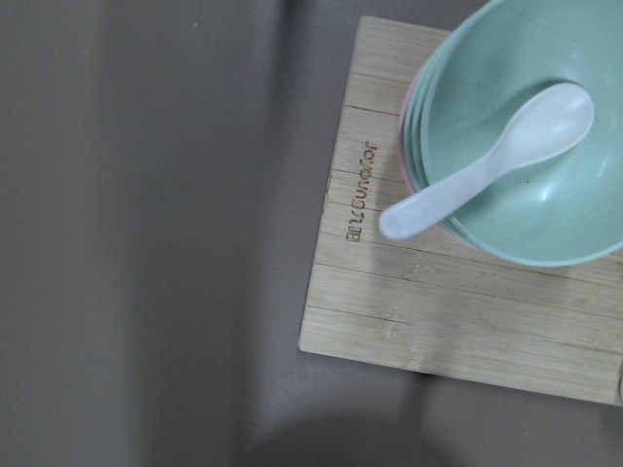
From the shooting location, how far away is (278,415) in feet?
1.108

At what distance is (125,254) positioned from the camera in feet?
1.084

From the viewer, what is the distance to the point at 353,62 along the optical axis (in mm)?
314

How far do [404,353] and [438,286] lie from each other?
55 millimetres

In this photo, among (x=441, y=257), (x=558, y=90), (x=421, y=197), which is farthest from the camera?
(x=441, y=257)

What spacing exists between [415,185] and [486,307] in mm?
133

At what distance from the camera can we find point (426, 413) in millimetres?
338

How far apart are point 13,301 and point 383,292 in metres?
0.273

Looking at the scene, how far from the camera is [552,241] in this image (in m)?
0.244

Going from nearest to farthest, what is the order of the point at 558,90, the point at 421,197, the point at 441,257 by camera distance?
the point at 421,197, the point at 558,90, the point at 441,257

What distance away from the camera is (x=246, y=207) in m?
0.329

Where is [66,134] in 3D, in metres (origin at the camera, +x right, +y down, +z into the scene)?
(-0.178, -0.070, 0.325)

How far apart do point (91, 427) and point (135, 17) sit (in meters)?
0.304

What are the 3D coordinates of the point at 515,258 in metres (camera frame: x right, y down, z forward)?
(0.102, 0.013, 0.227)

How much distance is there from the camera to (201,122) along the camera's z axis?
0.325m

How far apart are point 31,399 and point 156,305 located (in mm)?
119

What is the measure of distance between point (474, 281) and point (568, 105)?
0.132 metres

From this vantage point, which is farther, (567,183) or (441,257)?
(441,257)

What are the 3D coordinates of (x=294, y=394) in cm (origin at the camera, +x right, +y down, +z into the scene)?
(-1.4, 12.2, 33.7)

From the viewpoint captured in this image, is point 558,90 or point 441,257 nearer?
point 558,90

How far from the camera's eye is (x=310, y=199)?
0.329 meters

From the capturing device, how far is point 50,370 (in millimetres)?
335
